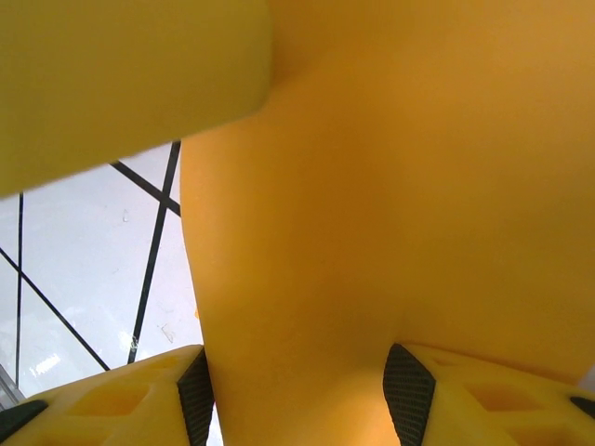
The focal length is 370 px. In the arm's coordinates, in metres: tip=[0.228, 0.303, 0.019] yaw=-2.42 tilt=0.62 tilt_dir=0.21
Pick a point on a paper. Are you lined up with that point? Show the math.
Paper: pixel (390, 185)
Spot straight below the gripper: (306, 361)
Gap right in the image ≈ 0.020 m
Gap up in the image ≈ 0.044 m
Image right, in the arm's axes = (cos(yaw), sin(yaw)) = (cos(-2.42), sin(-2.42)) = (-0.751, -0.661)
Image up, in the arm's axes = (-sin(yaw), cos(yaw)) = (0.661, -0.751)
Move = gap right × image right + gap up × image up = 0.020 × (-0.751, -0.661) + 0.044 × (0.661, -0.751) = (0.014, -0.046) m
Goal = tip + move = (0.228, 0.303) + (0.014, -0.046) = (0.242, 0.257) m
Length of the move = √(0.014² + (-0.046)²) = 0.048 m
Lined up (within 0.02 m)? 0.048 ≥ 0.02, so no
